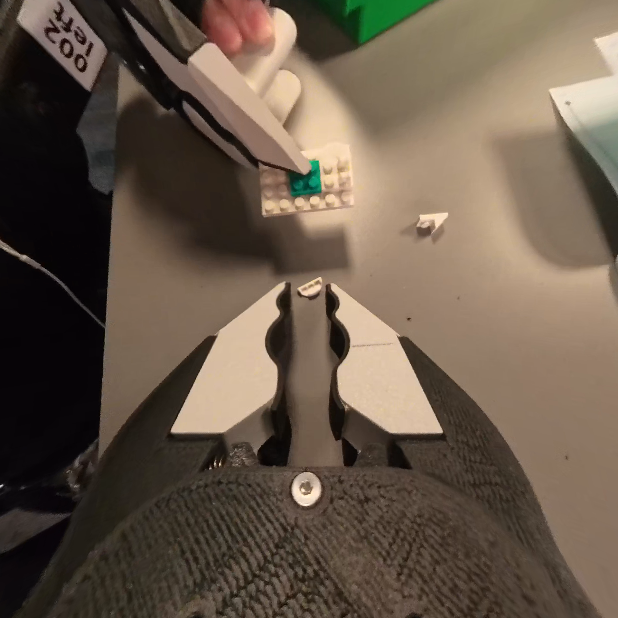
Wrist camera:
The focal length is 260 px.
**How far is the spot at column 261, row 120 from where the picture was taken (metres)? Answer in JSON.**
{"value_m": 0.117}

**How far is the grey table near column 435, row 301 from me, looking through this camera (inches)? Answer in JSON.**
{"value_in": 5.9}

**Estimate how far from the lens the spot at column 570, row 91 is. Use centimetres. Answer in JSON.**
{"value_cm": 16.8}

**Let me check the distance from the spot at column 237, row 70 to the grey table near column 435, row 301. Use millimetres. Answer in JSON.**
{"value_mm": 153}

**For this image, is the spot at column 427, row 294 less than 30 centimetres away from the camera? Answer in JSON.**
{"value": true}

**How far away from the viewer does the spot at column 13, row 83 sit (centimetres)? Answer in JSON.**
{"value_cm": 13.2}

